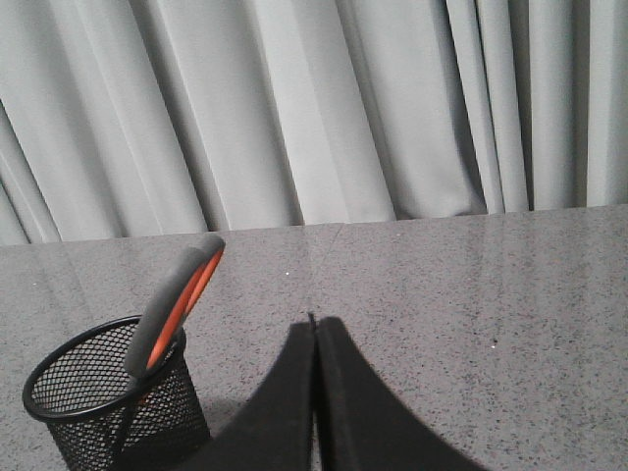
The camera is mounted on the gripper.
> distance from camera to the surface at <328, 363>?
About 9.0 cm.
> Which sits in front relative to the camera, the surface at <534, 315> or the surface at <32, 36>?
The surface at <534, 315>.
> Depth reading at the surface at <137, 61>?
About 65.3 cm.
> How much farther from the viewer is the surface at <116, 184> than the surface at <601, 358>?
About 43.7 cm.
> Need depth of the surface at <267, 64> from the camera.
About 62.9 cm.
